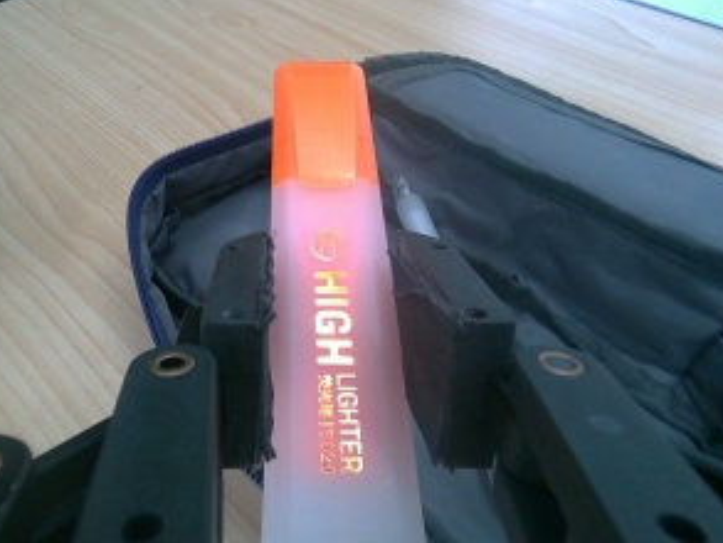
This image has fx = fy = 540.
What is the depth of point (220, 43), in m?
0.352
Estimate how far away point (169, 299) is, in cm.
19.4
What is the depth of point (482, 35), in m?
0.343
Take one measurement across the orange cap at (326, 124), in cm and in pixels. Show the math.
Actual size ≈ 2.2 cm
Edge pixels: (275, 124), (368, 124)
Size in pixels = 368 - 275 = 93 px
